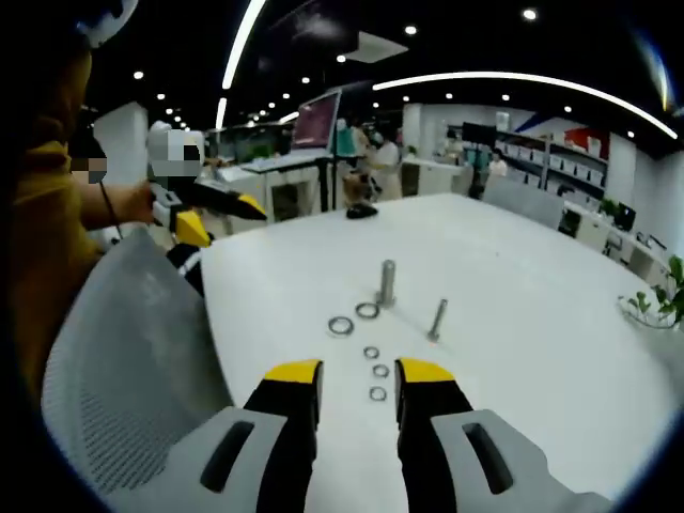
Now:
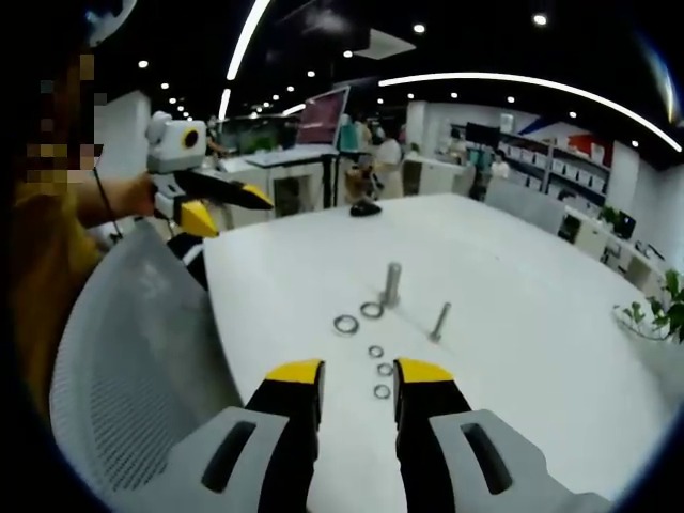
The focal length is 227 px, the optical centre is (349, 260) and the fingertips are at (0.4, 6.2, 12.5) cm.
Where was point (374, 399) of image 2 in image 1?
[370, 401]
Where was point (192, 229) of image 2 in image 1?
[188, 239]
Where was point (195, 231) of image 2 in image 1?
[190, 241]
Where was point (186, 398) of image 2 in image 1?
[183, 402]
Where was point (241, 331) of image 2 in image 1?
[236, 336]
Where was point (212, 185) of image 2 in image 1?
[209, 195]
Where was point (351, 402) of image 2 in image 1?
[347, 403]
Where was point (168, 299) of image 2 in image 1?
[167, 307]
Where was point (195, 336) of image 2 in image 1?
[192, 343]
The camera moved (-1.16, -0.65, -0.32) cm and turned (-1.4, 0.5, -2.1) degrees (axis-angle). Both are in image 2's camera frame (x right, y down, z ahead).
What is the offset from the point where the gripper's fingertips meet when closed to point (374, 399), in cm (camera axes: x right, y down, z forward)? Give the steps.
Match in image 1: (370, 401)
Lens distortion: too large to triangulate
Depth ≈ 19.9 cm
Right of the camera ≈ 2.5 cm
Down from the camera ≈ 14.1 cm
Offset = (right, down, depth) - fingertips = (2.5, 14.1, 19.9) - (0.4, 6.2, 12.5) = (2.1, 7.9, 7.4) cm
Would the fingertips close on that exact spot? no
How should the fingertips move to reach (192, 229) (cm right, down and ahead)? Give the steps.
Match in image 1: (188, 239)
Lens distortion: too large to triangulate
Depth ≈ 16.1 cm
Right of the camera ≈ -13.6 cm
Down from the camera ≈ -2.7 cm
Offset = (right, down, depth) - fingertips = (-13.6, -2.7, 16.1) - (0.4, 6.2, 12.5) = (-14.0, -8.9, 3.6) cm
Would the fingertips close on that exact spot? no
